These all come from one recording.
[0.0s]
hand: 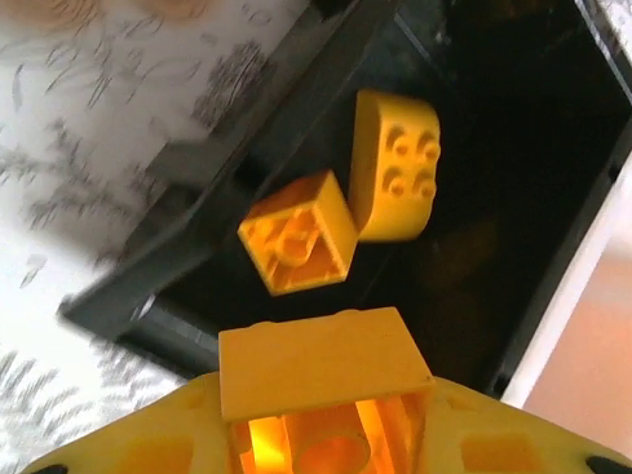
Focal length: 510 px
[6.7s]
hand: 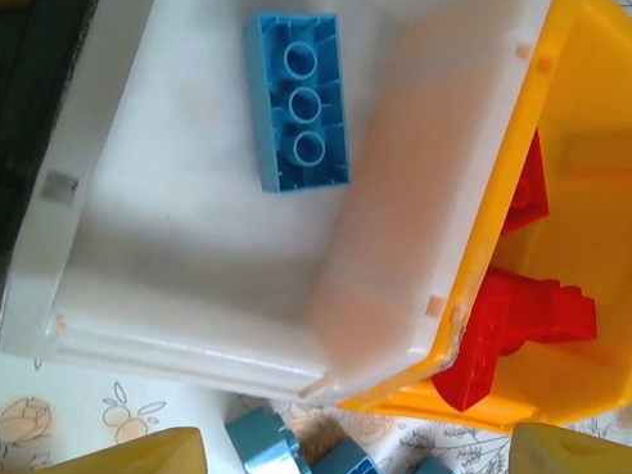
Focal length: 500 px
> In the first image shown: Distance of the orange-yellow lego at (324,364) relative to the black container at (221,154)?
Best guess: 6 cm.
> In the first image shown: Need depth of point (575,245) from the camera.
Roughly 18 cm from the viewpoint.
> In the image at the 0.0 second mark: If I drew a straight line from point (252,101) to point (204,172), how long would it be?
Best guess: 8 cm.
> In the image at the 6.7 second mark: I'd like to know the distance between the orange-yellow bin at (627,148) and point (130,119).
My estimate is 23 cm.
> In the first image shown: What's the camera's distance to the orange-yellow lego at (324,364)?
8 cm, roughly.
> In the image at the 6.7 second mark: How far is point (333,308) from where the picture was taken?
About 20 cm.
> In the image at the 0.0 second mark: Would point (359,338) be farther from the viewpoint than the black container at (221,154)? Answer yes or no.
No.
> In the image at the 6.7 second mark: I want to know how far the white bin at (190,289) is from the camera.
Its depth is about 20 cm.
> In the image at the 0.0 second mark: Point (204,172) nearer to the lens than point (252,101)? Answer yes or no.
Yes.
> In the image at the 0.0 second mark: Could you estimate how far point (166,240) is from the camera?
The camera is 11 cm from point (166,240).
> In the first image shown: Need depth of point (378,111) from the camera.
It's 20 cm away.
